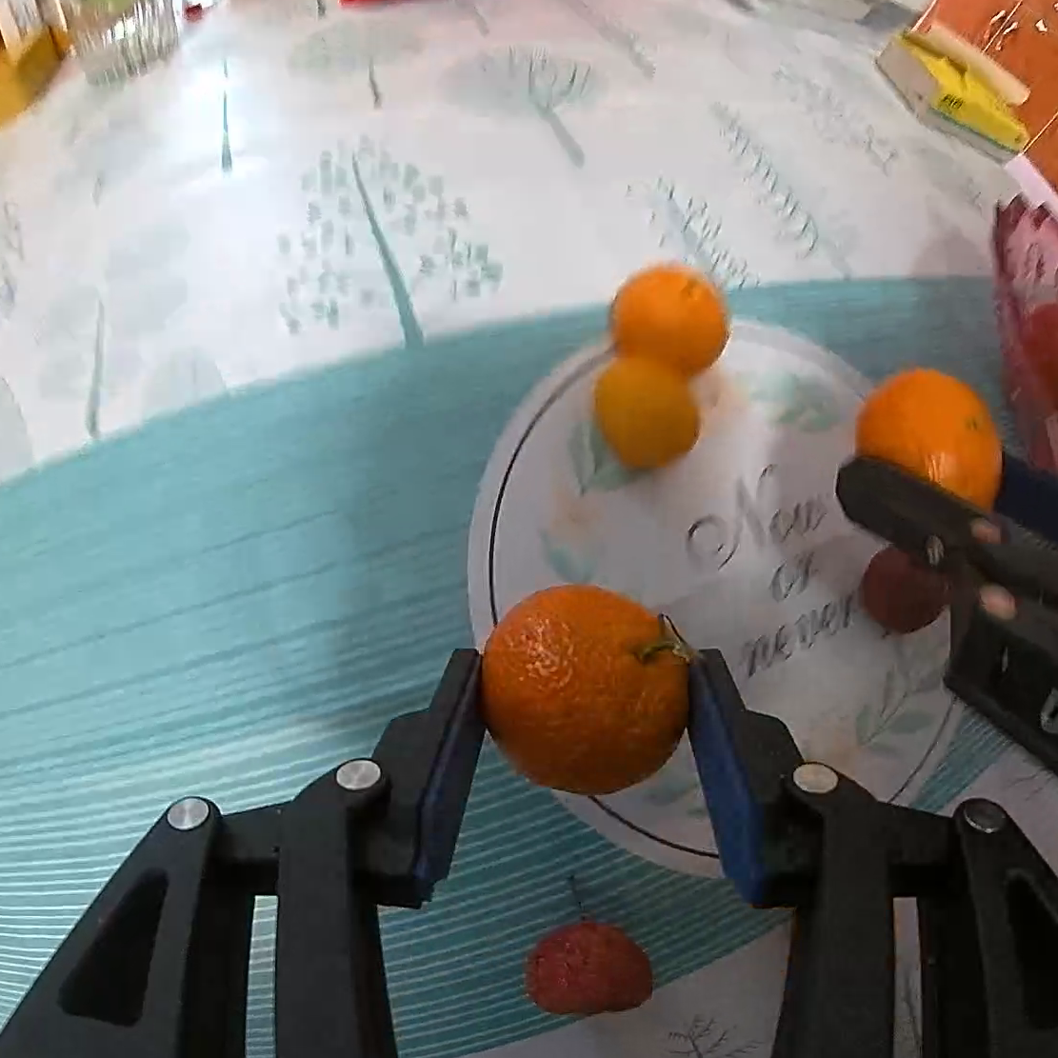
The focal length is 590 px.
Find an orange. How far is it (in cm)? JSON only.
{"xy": [583, 674], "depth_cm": 10.2}
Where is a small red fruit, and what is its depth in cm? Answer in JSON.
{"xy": [583, 967], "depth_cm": 11.8}
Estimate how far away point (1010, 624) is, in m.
0.07
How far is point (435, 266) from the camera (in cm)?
20.4
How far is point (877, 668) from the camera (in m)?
0.19
